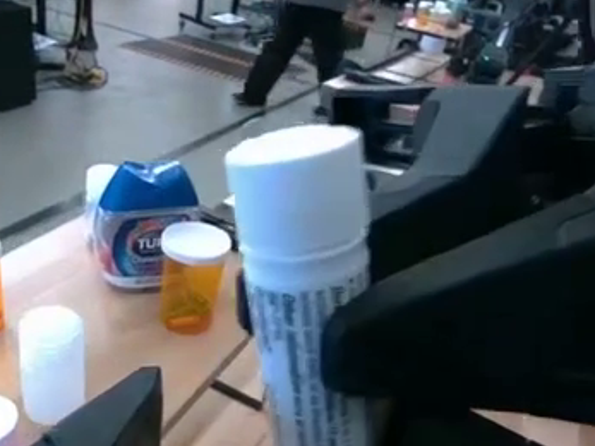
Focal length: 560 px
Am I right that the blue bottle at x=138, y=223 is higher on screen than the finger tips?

Yes.

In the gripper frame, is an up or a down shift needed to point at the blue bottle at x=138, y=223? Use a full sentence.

In the gripper's frame, pointing straight at the blue bottle at x=138, y=223 requires the gripper to move down.

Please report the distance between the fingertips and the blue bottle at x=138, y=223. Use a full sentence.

The Euclidean distance from the gripper fingertips to the blue bottle at x=138, y=223 is 28.7 cm.

